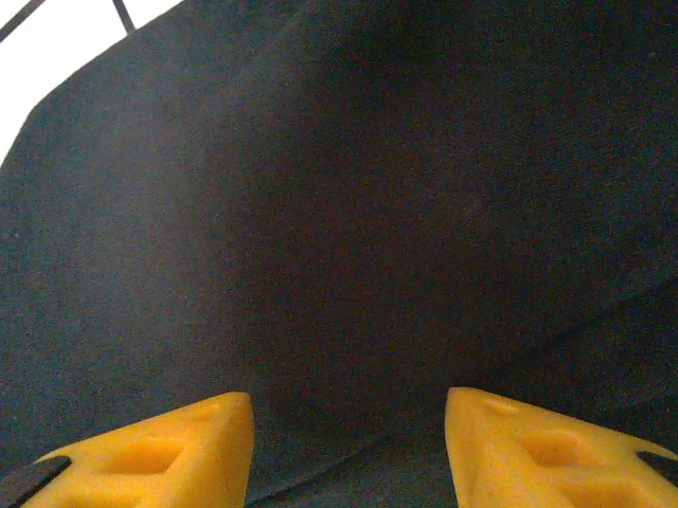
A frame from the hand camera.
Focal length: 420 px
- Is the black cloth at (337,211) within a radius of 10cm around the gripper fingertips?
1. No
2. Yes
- 2
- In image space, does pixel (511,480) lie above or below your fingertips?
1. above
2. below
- 2
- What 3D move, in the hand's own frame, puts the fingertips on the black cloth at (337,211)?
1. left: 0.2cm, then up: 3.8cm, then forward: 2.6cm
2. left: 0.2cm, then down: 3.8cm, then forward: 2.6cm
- 1
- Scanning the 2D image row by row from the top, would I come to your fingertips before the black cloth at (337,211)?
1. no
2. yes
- 1
